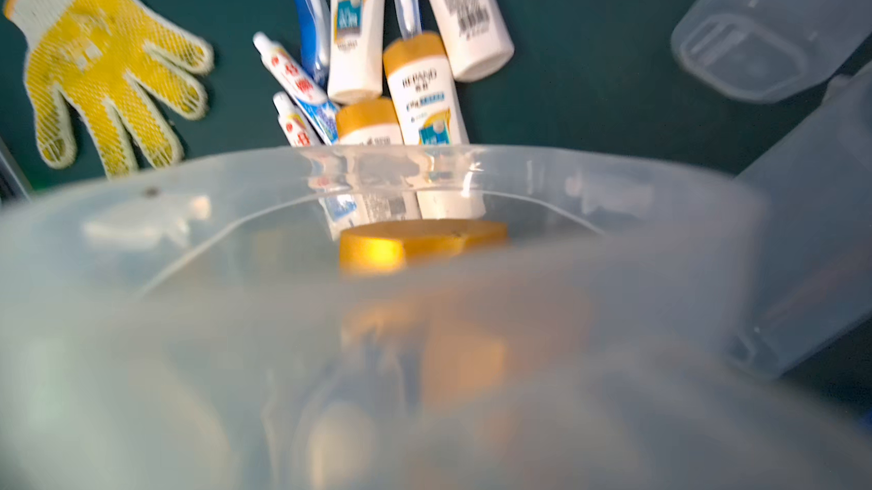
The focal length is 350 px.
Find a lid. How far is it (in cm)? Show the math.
Pixel: (406, 51)
Endpoints: (383, 61), (442, 41)
Apparent span = √((442 − 383)² + (61 − 41)²) = 62 px
True span ≈ 4.1 cm
Depth = focal length × true span ÷ apparent span = 350 × 4.1 ÷ 62 = 23.1 cm
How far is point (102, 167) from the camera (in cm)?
29.8
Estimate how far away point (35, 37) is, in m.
0.316
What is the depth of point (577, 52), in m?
0.229
